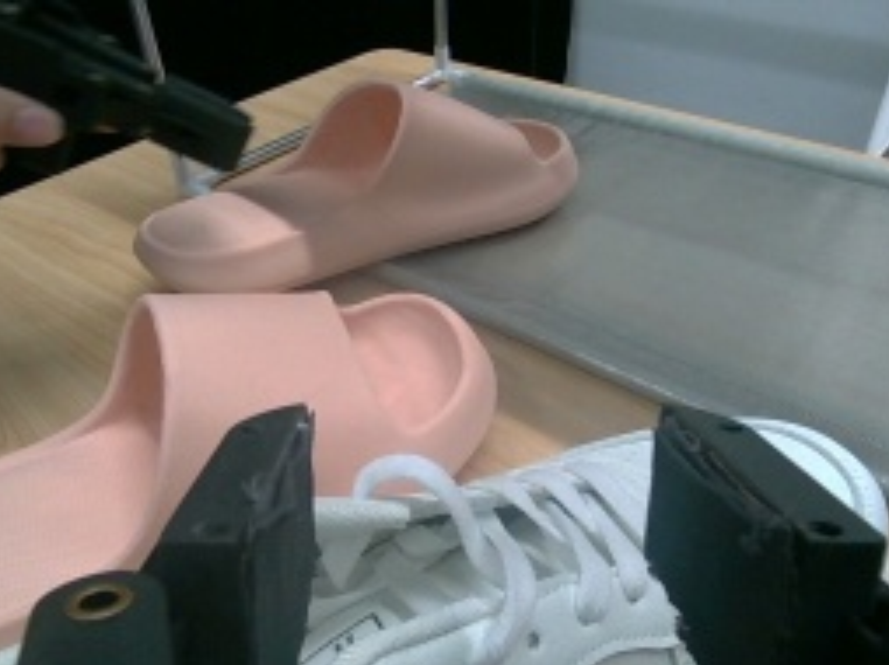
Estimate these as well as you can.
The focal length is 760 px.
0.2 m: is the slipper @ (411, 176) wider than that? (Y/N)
N.
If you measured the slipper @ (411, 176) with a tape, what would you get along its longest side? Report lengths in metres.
0.237
